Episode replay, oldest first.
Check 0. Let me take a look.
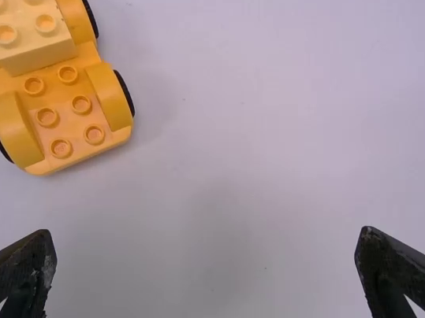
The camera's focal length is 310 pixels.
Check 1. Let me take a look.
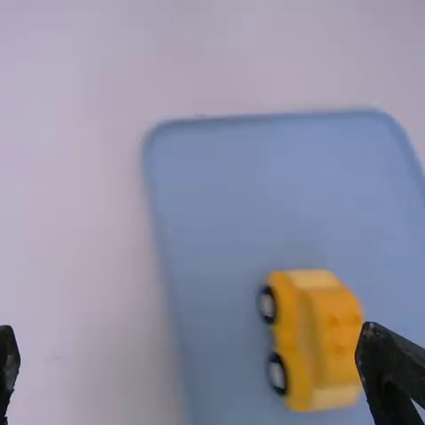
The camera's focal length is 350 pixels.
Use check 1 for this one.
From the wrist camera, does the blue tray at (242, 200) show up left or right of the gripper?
Compared with the jaws, the blue tray at (242, 200) is off to the right.

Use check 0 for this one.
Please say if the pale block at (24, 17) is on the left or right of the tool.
In the photo, the pale block at (24, 17) is found to the left of the gripper.

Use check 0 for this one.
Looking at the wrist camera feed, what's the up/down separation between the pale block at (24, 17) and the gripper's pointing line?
The gripper's vertical error to the pale block at (24, 17), expressed in its own frame, is 6.0 cm up.

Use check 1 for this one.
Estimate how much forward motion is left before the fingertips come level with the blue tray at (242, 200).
The forward offset of the blue tray at (242, 200) from the gripper's fingertips along the tool axis is 20.5 cm.

